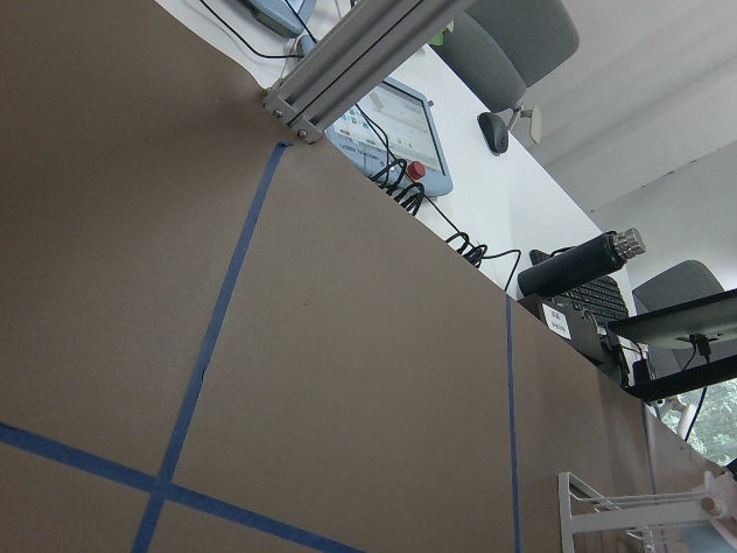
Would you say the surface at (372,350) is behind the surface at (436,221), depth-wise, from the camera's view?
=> no
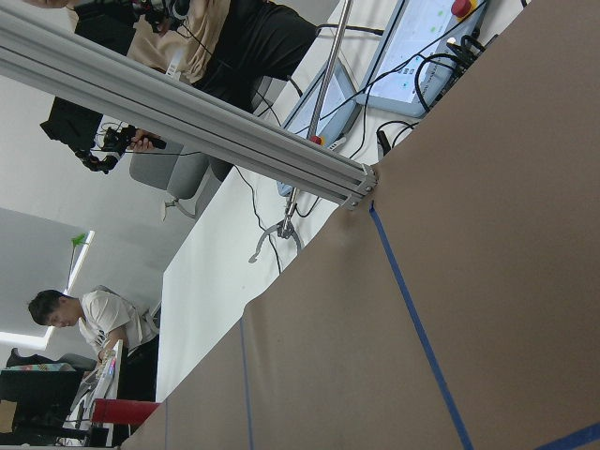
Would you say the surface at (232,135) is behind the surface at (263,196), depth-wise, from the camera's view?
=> no
